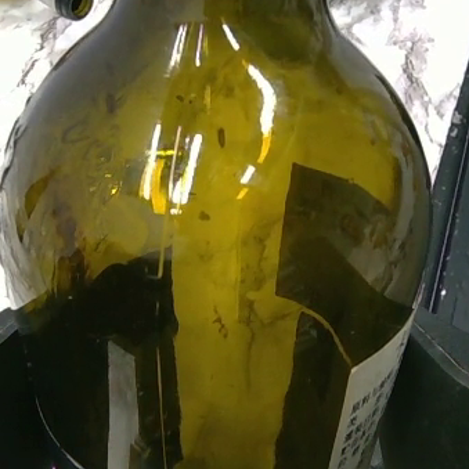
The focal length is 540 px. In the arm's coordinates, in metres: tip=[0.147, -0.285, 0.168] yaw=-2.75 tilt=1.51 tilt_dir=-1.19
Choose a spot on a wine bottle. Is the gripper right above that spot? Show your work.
Wine bottle: pixel (215, 215)
Going straight down, the gripper lands at: (209, 439)
Error right in the image ≈ -0.004 m
Error up in the image ≈ -0.032 m, after correcting for the viewing angle (in raw pixels, the point is above the landing spot)
Image right, in the arm's axes = (cos(yaw), sin(yaw)) = (cos(-2.75), sin(-2.75)) = (-0.924, -0.382)
Image up, in the arm's axes = (-sin(yaw), cos(yaw)) = (0.382, -0.924)
Move = error right × image right + error up × image up = -0.004 × (-0.924, -0.382) + (-0.032) × (0.382, -0.924) = (-0.009, 0.031) m
Target = tip + move = (0.147, -0.285) + (-0.009, 0.031) = (0.138, -0.254) m
Distance to move = √((-0.009)² + 0.031²) = 0.032 m
Lined up (within 0.02 m)? 0.032 ≥ 0.02, so no
